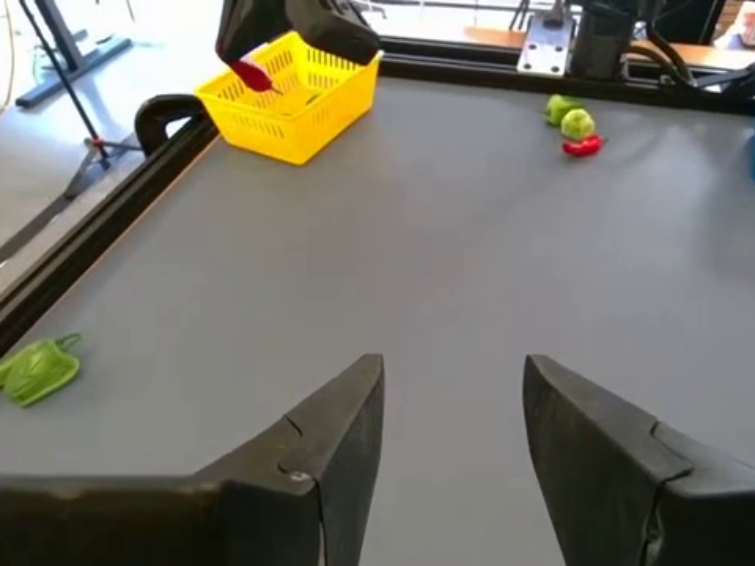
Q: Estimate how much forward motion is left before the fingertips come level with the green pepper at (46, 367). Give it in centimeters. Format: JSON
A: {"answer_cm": 16.3}
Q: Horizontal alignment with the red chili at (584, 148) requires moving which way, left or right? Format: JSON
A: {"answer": "right"}
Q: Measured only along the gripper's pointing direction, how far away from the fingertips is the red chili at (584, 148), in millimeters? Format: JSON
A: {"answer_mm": 378}
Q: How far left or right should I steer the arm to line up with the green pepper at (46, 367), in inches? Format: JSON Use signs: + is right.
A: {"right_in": -8.8}
